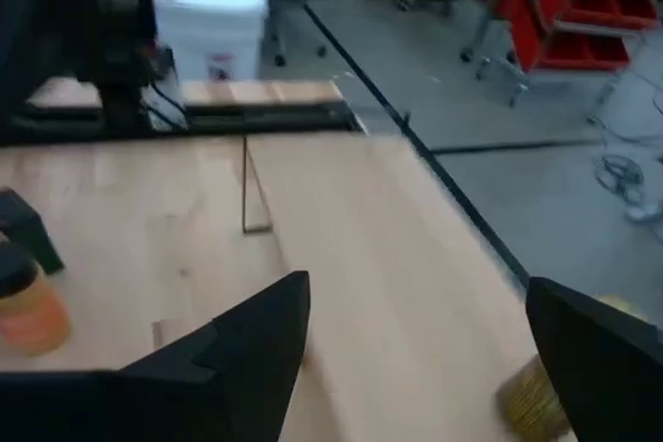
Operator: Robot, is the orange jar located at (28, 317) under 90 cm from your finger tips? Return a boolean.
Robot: true
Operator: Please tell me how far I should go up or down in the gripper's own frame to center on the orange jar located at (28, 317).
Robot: 13.8 cm down
